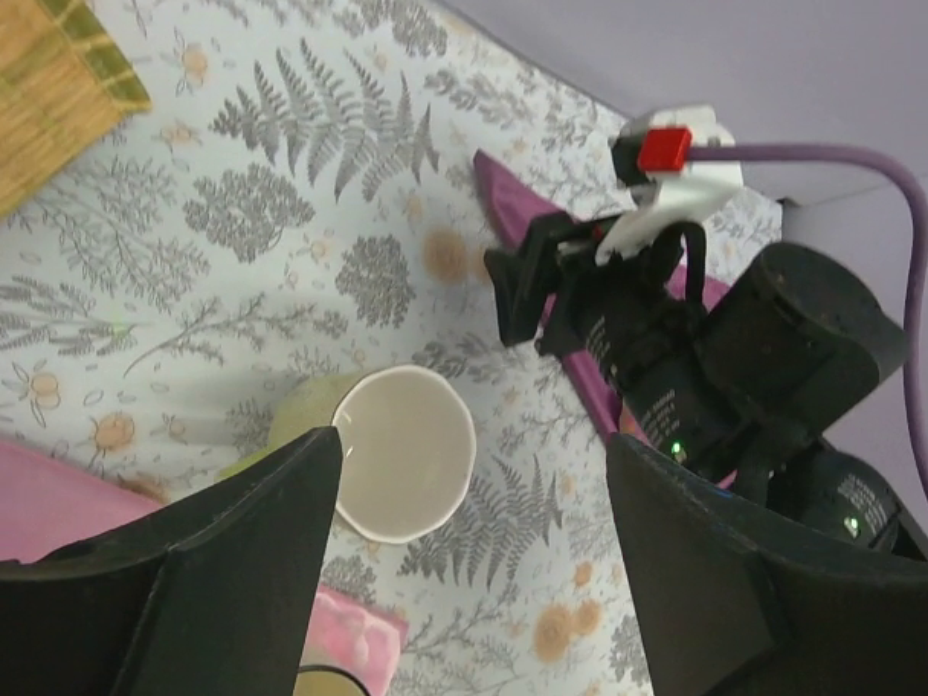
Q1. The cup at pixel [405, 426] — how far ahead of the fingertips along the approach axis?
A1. 106 millimeters

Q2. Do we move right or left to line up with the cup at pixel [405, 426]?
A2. left

